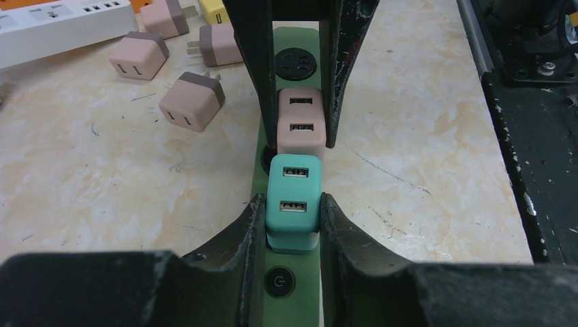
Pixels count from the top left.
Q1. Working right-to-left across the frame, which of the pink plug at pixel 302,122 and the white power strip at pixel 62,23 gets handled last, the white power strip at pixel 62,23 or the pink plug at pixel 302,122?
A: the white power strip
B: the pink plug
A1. A: the white power strip

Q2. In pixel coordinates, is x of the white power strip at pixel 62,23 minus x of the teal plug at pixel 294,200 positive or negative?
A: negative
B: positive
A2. A: negative

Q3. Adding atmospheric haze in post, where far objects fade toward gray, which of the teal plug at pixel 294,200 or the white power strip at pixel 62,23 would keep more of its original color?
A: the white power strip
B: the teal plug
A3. B: the teal plug

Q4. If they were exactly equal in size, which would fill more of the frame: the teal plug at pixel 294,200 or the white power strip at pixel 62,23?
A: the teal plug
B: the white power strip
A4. A: the teal plug

